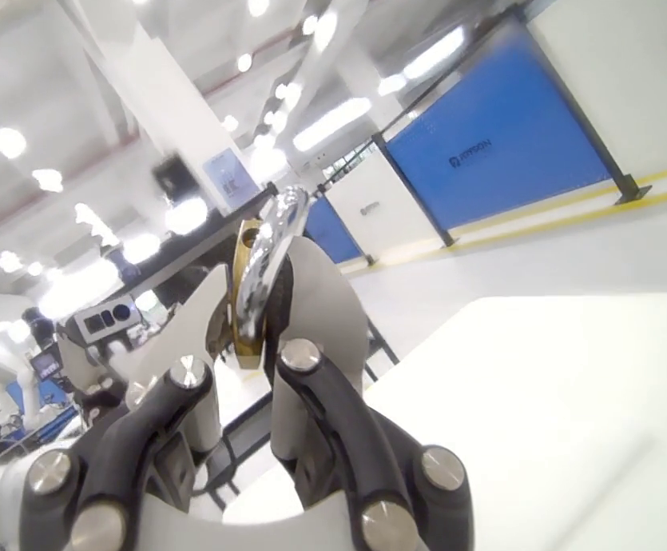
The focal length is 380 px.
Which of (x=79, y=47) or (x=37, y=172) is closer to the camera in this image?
(x=79, y=47)

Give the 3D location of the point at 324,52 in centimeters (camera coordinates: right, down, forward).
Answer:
(-13.1, -393.2, 671.1)

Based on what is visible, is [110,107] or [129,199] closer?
[110,107]

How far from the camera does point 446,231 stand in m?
3.364

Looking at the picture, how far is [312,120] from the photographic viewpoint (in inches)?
287.74

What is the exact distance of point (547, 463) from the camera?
37.5 cm

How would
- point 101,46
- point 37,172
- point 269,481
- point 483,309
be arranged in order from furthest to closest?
1. point 37,172
2. point 101,46
3. point 483,309
4. point 269,481

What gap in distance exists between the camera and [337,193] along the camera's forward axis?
4.067m

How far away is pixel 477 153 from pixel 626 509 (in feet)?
8.877

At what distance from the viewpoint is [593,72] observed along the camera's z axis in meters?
1.952

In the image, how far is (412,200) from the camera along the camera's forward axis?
3.381m

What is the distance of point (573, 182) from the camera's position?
2.394 m

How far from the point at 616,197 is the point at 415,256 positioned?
166.7 cm

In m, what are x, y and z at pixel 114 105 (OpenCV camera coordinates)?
(-3.268, -2.590, 5.243)

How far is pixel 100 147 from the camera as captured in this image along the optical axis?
5748 mm

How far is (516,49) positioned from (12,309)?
8.200 meters

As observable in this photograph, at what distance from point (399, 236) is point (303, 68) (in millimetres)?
4705
